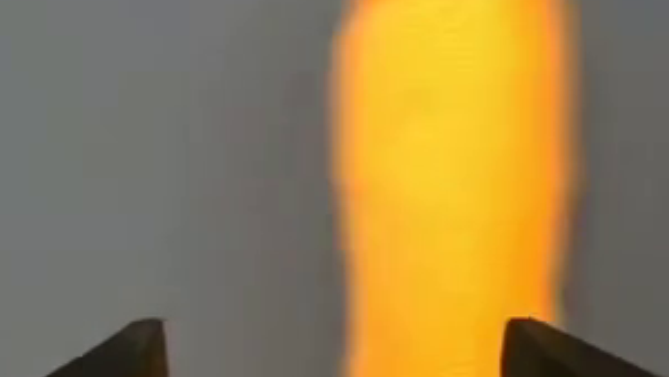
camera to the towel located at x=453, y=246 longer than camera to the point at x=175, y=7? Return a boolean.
false
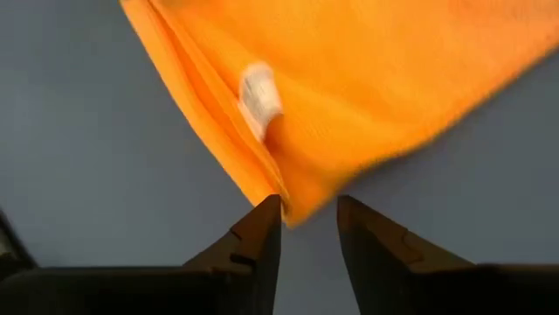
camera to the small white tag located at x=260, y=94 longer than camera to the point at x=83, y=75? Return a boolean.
false
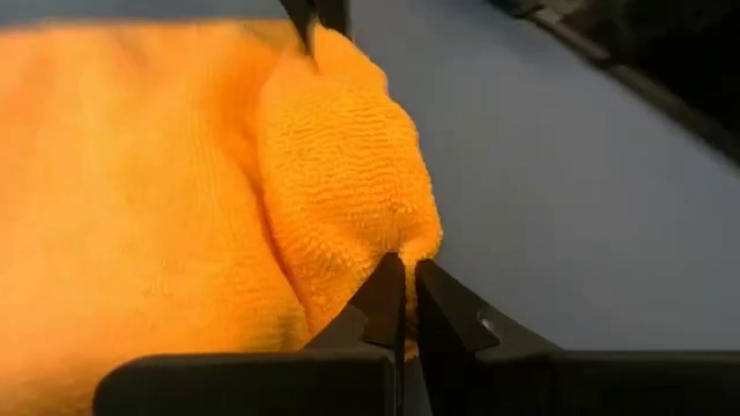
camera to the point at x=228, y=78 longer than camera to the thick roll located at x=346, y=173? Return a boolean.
true
